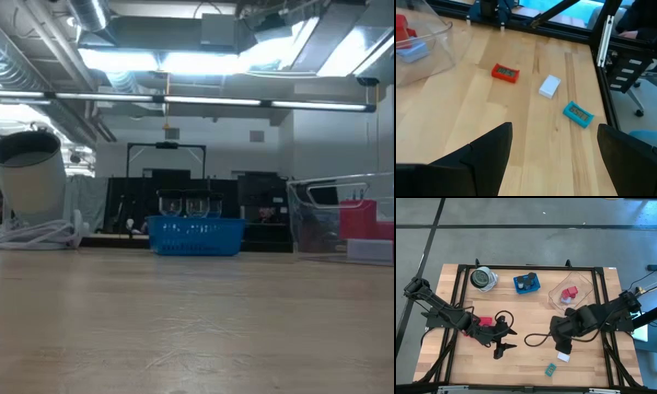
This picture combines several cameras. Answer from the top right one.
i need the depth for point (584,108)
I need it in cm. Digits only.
42.1
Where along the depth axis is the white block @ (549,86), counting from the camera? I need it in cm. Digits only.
43.2
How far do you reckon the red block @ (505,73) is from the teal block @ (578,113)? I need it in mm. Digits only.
202
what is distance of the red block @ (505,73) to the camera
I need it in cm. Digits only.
44.1
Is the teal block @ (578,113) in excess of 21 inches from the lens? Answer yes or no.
No.
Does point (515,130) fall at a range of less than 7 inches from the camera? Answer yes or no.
No.
